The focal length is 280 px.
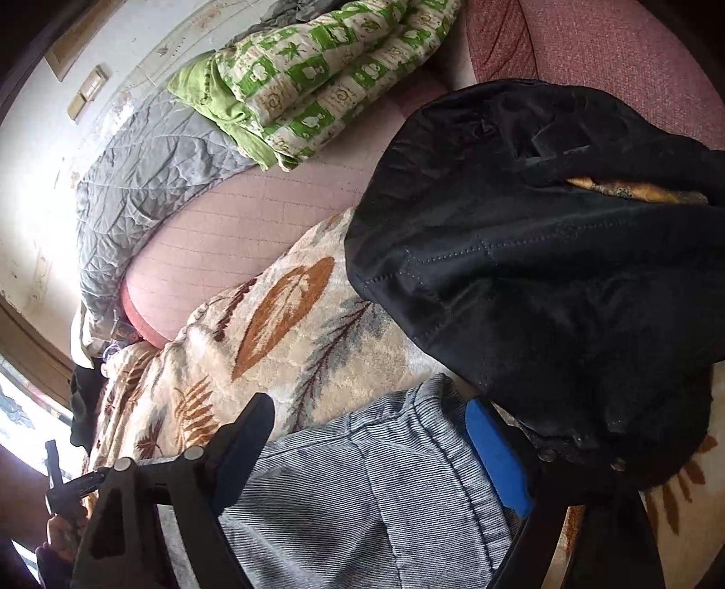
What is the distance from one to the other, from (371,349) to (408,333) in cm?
4.7

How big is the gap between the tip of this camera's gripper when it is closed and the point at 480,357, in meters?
0.06

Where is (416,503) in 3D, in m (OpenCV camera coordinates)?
(0.026, 0.100, 0.126)

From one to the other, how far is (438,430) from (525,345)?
6.1 cm

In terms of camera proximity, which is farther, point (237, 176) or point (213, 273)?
point (213, 273)

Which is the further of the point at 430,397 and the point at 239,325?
the point at 239,325

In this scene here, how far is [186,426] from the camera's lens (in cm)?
26.3

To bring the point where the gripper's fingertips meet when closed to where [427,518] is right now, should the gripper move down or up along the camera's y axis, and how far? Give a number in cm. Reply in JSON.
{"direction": "down", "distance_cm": 6.9}

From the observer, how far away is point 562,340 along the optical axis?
0.12m

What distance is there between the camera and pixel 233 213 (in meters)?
0.37

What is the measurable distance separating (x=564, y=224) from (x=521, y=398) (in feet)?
0.31

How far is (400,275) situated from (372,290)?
0.02 meters

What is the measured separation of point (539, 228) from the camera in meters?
0.12

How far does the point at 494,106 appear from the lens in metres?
0.20

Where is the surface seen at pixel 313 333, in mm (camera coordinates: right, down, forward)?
(-49, 13, 251)

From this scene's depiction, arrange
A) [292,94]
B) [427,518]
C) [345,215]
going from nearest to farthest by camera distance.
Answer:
[427,518], [292,94], [345,215]

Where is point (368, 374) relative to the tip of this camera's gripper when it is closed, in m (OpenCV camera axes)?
(-0.001, 0.002, 0.064)

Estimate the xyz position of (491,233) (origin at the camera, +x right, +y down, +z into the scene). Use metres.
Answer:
(0.069, -0.048, 0.139)

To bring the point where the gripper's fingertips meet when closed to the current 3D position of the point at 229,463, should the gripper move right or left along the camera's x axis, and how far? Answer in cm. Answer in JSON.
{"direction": "left", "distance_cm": 4.3}

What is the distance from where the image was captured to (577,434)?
9.2cm

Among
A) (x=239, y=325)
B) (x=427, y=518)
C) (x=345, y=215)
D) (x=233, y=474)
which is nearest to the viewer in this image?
(x=233, y=474)

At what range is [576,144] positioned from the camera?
0.12 m

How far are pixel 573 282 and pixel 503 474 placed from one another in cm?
11.7

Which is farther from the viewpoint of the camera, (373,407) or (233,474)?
(373,407)

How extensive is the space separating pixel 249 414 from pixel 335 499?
0.327 ft

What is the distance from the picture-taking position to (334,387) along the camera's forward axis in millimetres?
203

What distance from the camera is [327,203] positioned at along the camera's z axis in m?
0.38
